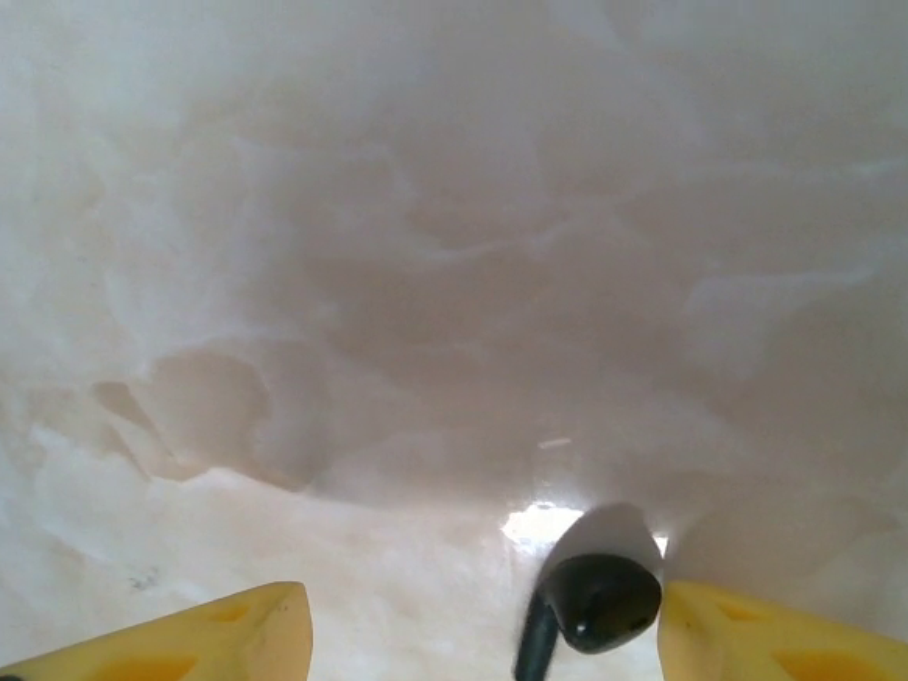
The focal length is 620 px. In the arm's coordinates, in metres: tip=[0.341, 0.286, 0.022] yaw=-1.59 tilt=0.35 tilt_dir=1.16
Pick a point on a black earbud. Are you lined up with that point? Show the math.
Black earbud: at (600, 599)
Where the gripper would land: (507, 567)
Error right in the picture ≈ 0.017 m
Error up in the picture ≈ 0.003 m
Picture right, in the arm's axes = (cos(yaw), sin(yaw)) = (cos(-1.59), sin(-1.59)) = (-0.019, -1.000)
Picture up, in the arm's axes = (-sin(yaw), cos(yaw)) = (1.000, -0.019)
Move = error right × picture right + error up × picture up = 0.017 × (-0.019, -1.000) + 0.003 × (1.000, -0.019) = (0.003, -0.017) m
New position = tip + move = (0.341, 0.286) + (0.003, -0.017) = (0.344, 0.269) m
Distance to move = √(0.003² + (-0.017)²) = 0.017 m
Lined up (within 0.02 m)? 0.017 < 0.02, so yes
